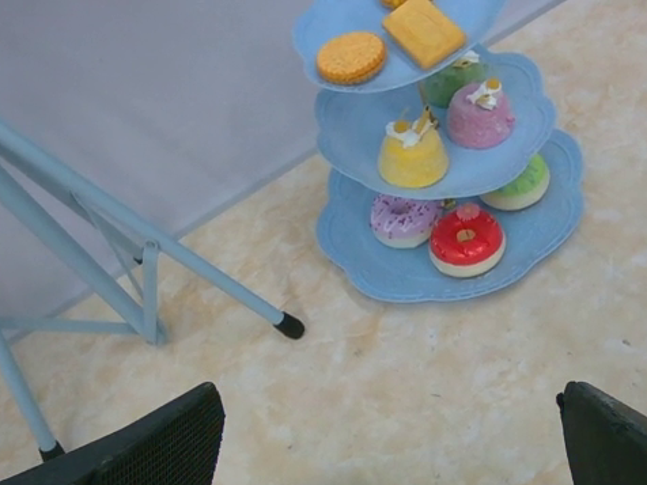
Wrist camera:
Query: If this camera image were flipped horizontally once, which side of the top tier would the red doughnut be on: right or left?
Result: left
Query: Would shifting the top tier a little to the right in the picture bring it closer to the red doughnut there?
Result: yes
Query: If the image is revealed gradually from the bottom up, which of the yellow cake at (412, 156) or the red doughnut appears last?
Result: the yellow cake
